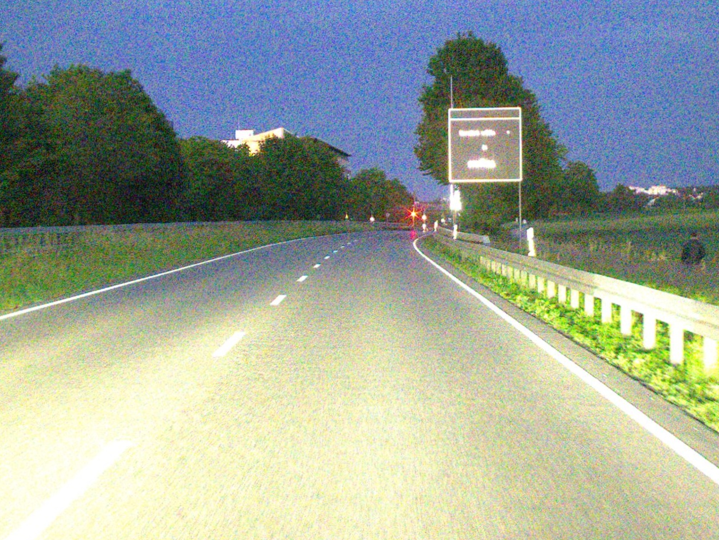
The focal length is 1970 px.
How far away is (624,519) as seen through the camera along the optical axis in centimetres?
979

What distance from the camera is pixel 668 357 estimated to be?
2025 centimetres

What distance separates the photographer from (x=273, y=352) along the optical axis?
2106cm

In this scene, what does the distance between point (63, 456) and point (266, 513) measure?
7.94 feet

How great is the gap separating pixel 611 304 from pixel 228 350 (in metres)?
8.80

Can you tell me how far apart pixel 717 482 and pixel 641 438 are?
2242 mm

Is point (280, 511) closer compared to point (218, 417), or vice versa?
point (280, 511)

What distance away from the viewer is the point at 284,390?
16733 millimetres

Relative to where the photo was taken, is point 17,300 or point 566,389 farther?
point 17,300

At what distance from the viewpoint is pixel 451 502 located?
10274 millimetres

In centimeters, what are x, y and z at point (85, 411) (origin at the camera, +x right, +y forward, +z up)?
(-207, 1490, -106)

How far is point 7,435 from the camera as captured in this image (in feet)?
43.6

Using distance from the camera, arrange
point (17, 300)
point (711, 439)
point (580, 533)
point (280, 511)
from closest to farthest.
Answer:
point (580, 533)
point (280, 511)
point (711, 439)
point (17, 300)

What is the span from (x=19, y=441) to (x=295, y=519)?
12.1ft

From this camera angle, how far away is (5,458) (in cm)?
1208

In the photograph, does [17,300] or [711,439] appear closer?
[711,439]

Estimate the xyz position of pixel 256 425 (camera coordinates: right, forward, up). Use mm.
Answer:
(-733, 14034, -1103)

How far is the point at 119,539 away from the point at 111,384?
313 inches

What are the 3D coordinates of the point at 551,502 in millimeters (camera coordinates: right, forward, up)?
(1005, 10326, -1210)

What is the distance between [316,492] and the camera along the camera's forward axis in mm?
10714

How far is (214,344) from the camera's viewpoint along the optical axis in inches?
870

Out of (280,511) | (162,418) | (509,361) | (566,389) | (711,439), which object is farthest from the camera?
(509,361)

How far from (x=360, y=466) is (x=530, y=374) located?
6936 millimetres
